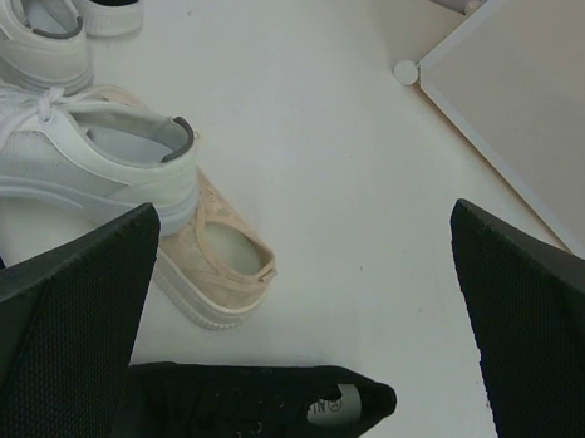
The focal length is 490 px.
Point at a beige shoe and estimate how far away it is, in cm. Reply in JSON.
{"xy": [216, 269], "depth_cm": 38.6}
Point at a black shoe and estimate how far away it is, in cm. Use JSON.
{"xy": [180, 404], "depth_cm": 35.1}
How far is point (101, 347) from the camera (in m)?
0.107
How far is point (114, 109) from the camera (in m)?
0.356
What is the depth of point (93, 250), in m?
0.104
